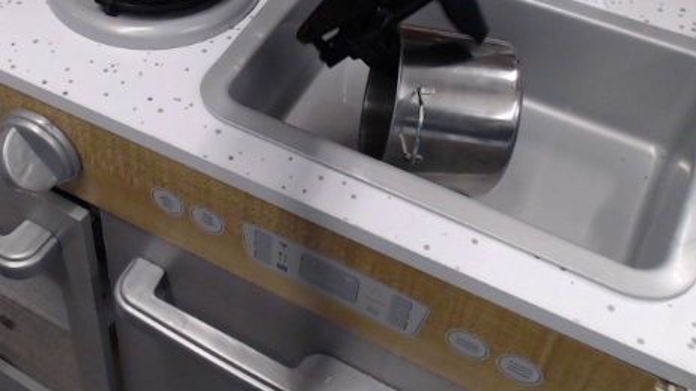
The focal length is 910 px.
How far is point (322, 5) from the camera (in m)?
0.48
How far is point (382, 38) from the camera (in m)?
0.49
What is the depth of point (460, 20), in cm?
47.0
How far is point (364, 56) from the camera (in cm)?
47.7
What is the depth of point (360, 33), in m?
0.47
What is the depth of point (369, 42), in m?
0.47
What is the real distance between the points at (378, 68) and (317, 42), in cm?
3.6
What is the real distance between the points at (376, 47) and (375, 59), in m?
0.009
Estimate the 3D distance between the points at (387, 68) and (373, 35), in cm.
2.4
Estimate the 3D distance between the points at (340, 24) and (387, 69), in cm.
3.7
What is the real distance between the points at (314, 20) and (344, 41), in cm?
1.9
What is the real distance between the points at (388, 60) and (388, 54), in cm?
0.5
